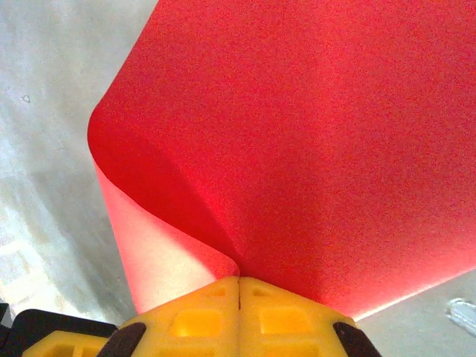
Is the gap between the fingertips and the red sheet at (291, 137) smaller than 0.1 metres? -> Yes.
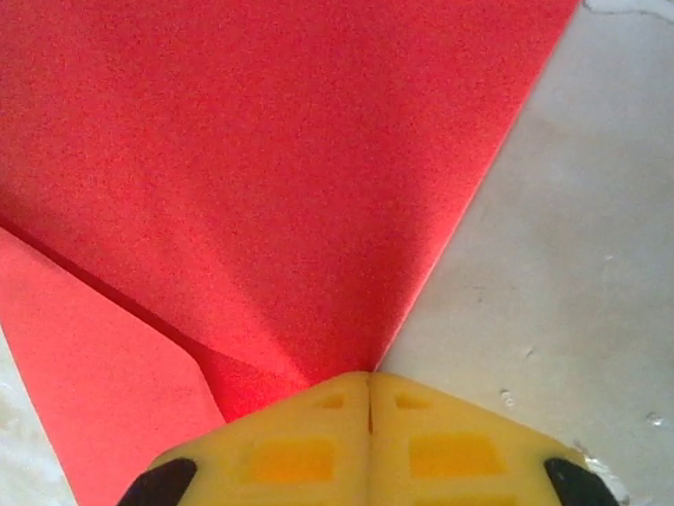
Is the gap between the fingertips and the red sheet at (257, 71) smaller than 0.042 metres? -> No.
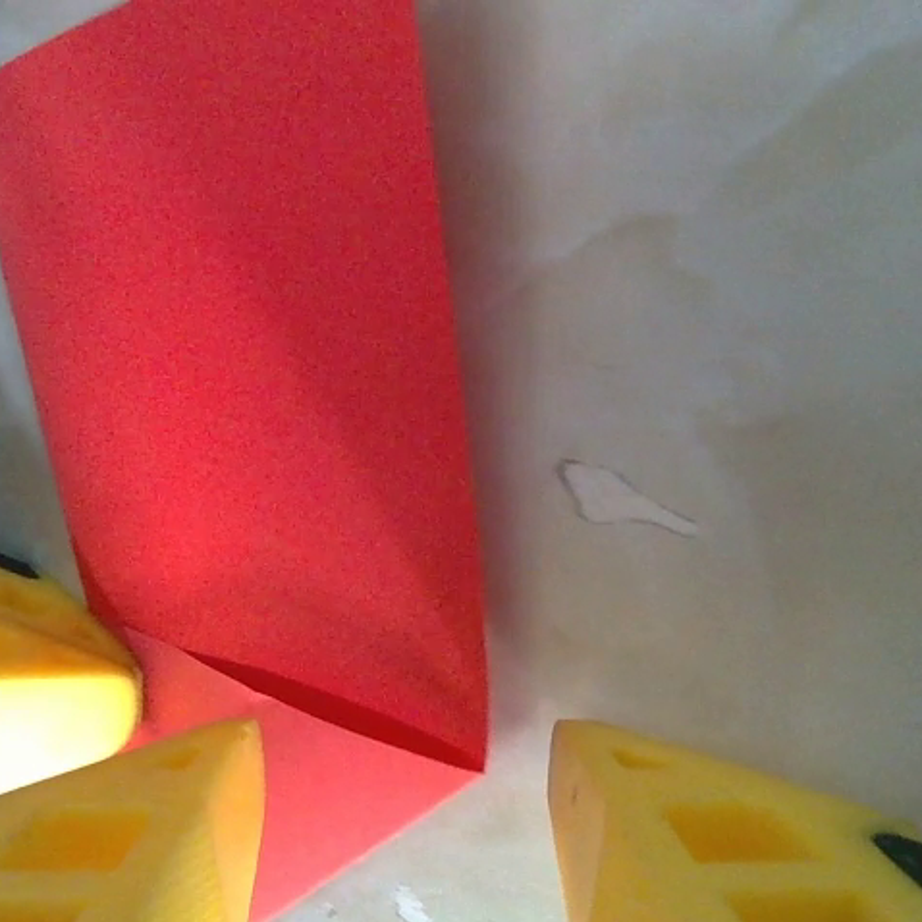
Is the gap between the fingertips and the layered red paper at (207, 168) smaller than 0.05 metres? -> No.
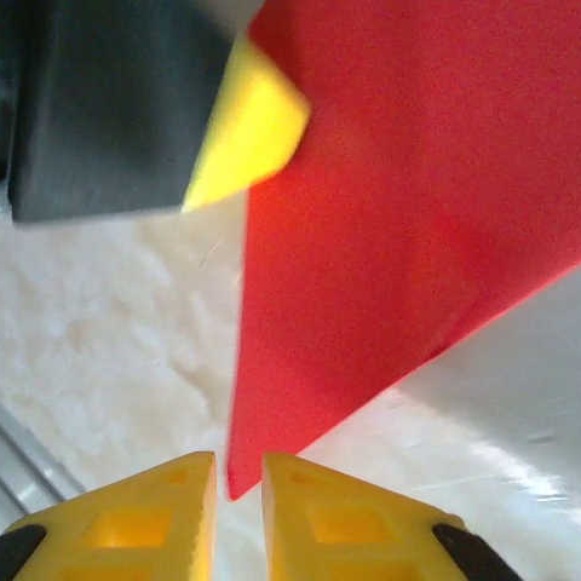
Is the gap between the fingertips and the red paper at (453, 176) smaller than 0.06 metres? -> No.
